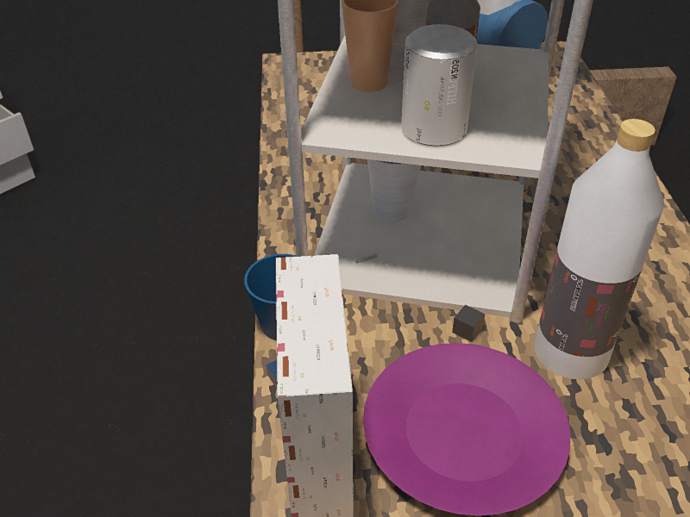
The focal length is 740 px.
(1) What is the distance between the camera and the box at (314, 386)? Report lengths in cm. Answer in JSON.
Solution: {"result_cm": 58.4}
(2) Quick one: the spot at pixel (135, 463) nearer the lens than the cup at (369, 41)? Answer in JSON.
Solution: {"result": false}
(3) How much more distant from the viewpoint is the spot at pixel (342, 39) than the can at (437, 84)? Report lengths in cm. Answer in JSON.
Solution: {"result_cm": 26.2}
(4) Seen from the camera, which is farther off, the spot at pixel (220, 373) or the plate at (467, 429)? Answer in JSON.
Solution: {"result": "spot at pixel (220, 373)"}
(5) What's the distance from my viewpoint to the spot at pixel (193, 280)? Report lengths in cm. Answer in JSON.
Solution: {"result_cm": 218.5}
(6) Identify the one closer to the camera: the spot at pixel (172, 228) or the spot at pixel (529, 29). Answer in JSON.
Solution: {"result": "spot at pixel (529, 29)"}
(7) Depth of the spot at pixel (73, 233) from the viewer? Report lengths in cm. Answer in JSON.
Solution: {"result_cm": 234.8}
